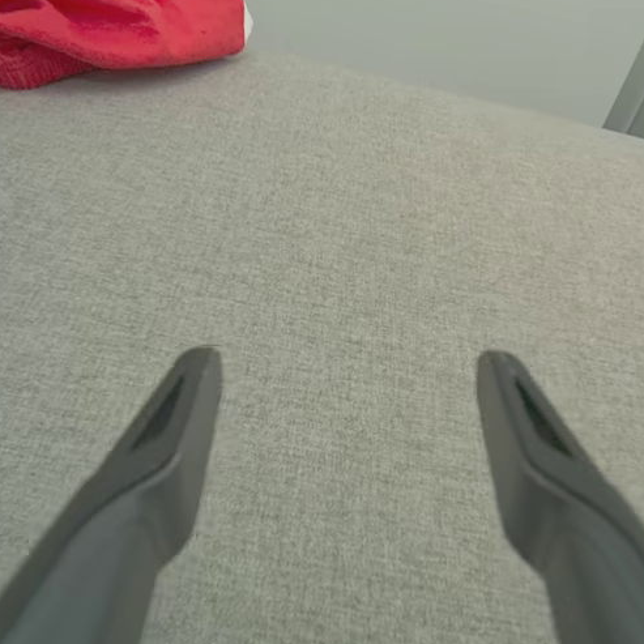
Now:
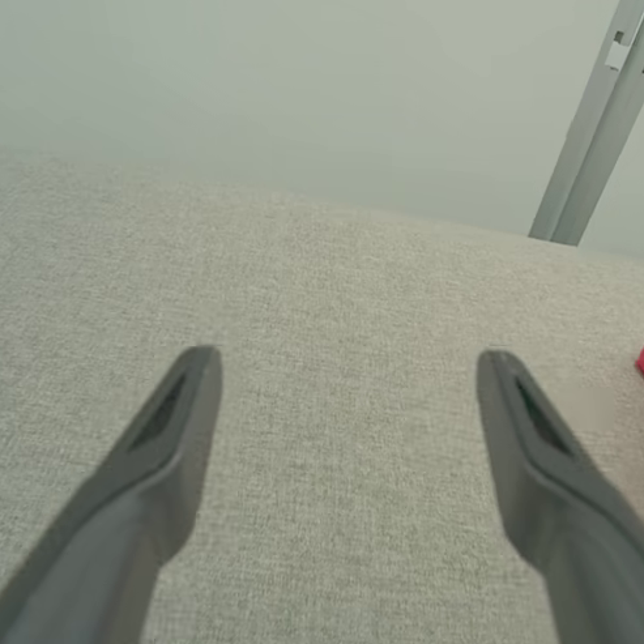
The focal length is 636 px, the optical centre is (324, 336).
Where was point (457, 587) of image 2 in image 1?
hidden
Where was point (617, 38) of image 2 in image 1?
out of view
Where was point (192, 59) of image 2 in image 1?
out of view
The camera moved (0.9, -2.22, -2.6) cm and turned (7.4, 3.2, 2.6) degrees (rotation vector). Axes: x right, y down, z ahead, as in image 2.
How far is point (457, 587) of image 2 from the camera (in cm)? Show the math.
In image 1: hidden, so can't triangulate
Depth by eye: about 21.7 cm
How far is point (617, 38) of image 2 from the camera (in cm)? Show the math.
In image 1: out of view, so can't triangulate
Depth by eye: about 69.0 cm
